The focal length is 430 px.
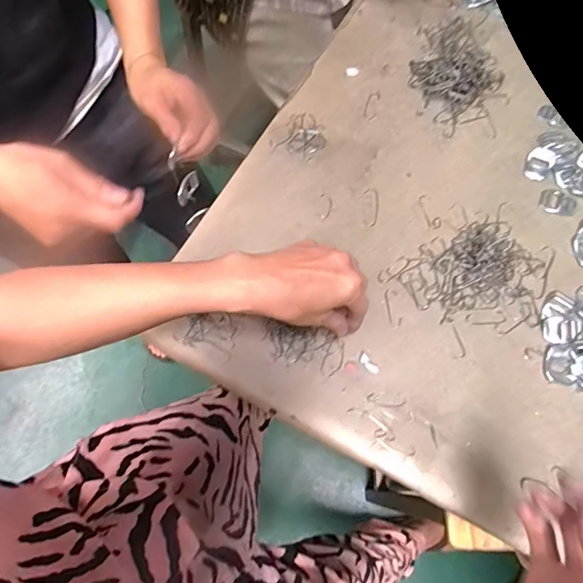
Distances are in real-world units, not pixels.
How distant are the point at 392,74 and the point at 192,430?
20.52 inches

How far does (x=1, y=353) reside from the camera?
0.975 ft

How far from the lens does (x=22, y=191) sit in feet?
1.097

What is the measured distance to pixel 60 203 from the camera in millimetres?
335

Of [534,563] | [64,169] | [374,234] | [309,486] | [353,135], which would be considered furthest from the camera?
[309,486]

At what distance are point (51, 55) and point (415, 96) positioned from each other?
1.374 feet

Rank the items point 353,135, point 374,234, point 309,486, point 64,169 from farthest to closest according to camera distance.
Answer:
point 309,486
point 353,135
point 374,234
point 64,169

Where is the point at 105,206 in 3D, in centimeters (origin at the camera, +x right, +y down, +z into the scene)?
(-15.1, -6.9, 34.8)

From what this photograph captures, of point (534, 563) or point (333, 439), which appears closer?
point (534, 563)

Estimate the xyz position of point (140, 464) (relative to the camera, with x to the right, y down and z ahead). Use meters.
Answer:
(-0.151, 0.173, 0.429)

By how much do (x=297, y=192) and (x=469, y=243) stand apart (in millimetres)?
202

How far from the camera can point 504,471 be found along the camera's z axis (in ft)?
1.295

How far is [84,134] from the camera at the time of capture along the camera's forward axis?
0.513 meters

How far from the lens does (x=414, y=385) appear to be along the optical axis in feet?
1.392

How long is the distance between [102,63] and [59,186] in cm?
25.0

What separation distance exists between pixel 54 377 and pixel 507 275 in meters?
1.179

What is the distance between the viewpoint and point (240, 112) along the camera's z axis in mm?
900

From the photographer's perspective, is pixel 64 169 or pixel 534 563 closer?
pixel 534 563

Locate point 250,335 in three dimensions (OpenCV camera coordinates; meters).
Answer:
(-0.043, 0.045, 0.441)

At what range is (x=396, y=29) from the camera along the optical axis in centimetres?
59.7

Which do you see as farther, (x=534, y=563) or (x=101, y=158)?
(x=101, y=158)

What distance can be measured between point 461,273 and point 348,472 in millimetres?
797

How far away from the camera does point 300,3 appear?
742 mm
